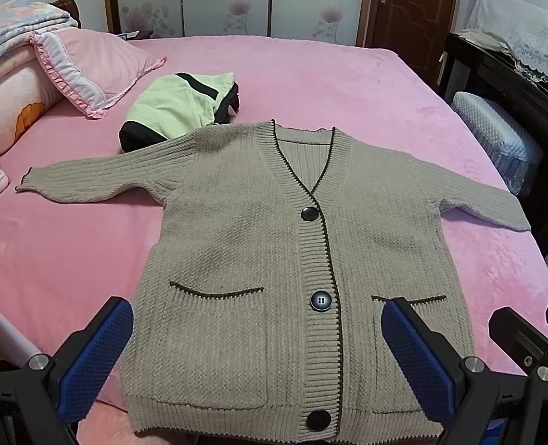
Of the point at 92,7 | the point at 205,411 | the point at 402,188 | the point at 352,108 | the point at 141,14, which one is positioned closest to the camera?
the point at 205,411

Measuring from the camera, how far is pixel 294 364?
1.093 feet

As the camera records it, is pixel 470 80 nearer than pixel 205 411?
No

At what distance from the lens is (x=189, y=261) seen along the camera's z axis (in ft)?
1.343

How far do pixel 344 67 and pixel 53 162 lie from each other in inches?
44.88

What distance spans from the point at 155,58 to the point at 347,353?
137.2 centimetres

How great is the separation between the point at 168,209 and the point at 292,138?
341mm

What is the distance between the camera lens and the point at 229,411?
11.91 inches

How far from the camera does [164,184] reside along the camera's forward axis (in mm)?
510

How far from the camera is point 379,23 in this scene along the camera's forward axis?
2327 millimetres

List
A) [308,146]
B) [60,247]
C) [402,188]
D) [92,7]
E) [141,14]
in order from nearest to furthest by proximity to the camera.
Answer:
[60,247] → [402,188] → [308,146] → [92,7] → [141,14]

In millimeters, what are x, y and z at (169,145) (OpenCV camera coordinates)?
(-220, -164, 586)

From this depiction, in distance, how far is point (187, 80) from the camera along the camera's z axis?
0.735 metres

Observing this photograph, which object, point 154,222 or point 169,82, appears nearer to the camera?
point 154,222

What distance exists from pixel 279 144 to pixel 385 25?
269.3 centimetres

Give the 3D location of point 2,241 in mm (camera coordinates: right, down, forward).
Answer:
(-543, 42, 407)

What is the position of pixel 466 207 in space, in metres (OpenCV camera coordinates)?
(0.394, -0.028, 0.511)

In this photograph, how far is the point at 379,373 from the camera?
32.8cm

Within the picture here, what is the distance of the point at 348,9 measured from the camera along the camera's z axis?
1797 millimetres

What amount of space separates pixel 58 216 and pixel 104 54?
75.6cm

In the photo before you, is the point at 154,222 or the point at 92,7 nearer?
the point at 154,222

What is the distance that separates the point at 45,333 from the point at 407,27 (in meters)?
3.379

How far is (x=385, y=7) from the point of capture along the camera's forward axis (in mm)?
2191
